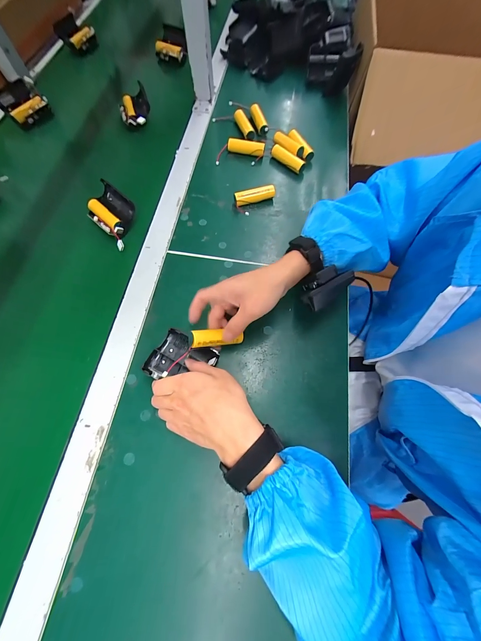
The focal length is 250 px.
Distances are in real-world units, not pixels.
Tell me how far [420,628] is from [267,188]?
53.0cm

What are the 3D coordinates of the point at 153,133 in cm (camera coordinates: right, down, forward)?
(-22.3, -47.9, 65.1)

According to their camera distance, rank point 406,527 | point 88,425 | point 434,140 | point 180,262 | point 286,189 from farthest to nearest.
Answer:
point 434,140, point 286,189, point 180,262, point 88,425, point 406,527

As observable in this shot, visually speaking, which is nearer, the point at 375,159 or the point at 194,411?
the point at 194,411

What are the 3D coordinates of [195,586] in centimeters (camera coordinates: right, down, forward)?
(-4.7, 27.5, 26.3)

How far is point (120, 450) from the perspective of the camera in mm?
310

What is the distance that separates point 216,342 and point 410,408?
226mm

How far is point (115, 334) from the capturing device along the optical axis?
1.190 ft

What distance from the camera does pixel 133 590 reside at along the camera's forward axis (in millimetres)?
261

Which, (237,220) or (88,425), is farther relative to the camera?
(237,220)

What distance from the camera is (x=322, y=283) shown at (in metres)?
0.31

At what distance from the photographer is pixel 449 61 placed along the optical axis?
1.526 feet

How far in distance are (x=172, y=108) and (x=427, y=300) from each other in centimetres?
71.9

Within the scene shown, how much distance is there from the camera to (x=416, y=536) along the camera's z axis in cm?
22.8

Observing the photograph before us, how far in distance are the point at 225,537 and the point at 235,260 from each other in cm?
36.4

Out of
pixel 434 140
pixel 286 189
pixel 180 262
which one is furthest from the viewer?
pixel 434 140

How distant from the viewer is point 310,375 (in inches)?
13.61

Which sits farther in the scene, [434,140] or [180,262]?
[434,140]

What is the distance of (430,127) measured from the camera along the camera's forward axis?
509mm

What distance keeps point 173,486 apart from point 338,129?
76.3 cm

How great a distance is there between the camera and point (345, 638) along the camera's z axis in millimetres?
186

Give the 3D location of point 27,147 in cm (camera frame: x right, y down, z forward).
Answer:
(-46.0, -37.5, 55.0)

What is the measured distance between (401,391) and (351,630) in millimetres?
199
